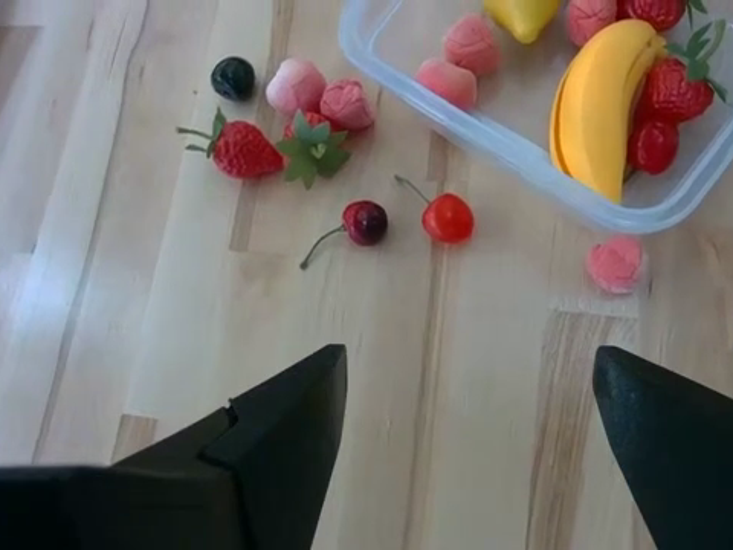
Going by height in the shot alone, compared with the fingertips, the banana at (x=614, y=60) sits higher.
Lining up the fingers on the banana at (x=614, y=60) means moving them 7.5 cm right and 7.3 cm up.
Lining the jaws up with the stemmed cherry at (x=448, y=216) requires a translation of 0.1 cm left and 0.2 cm up.
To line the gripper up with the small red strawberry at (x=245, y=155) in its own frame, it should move 10.9 cm left and 2.7 cm up.
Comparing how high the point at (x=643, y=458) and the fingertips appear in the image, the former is lower.
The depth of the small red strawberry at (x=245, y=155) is 26.6 cm.
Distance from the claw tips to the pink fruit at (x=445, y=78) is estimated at 18.3 cm.
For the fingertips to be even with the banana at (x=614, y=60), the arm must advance 15.1 cm.
